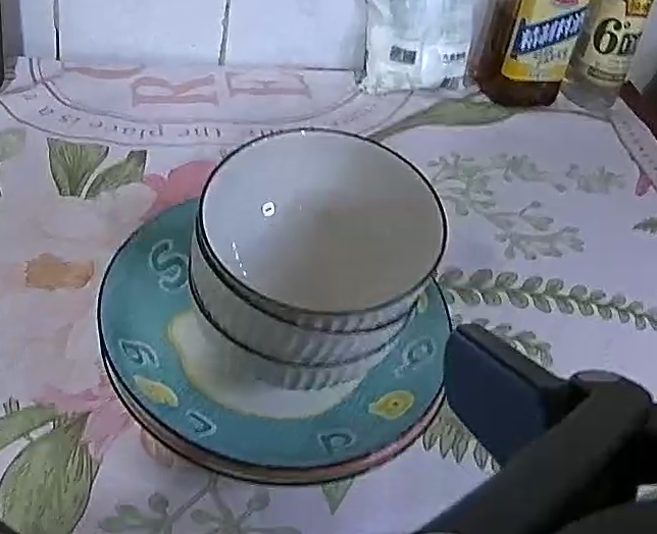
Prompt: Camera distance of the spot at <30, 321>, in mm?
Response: 443

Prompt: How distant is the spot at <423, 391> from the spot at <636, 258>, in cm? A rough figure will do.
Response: 28

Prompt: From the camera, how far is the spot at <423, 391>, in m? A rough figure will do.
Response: 0.41

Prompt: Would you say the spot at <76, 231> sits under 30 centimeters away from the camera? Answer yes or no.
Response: no

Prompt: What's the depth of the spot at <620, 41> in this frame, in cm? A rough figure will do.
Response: 69

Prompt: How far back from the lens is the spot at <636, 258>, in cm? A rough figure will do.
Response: 59

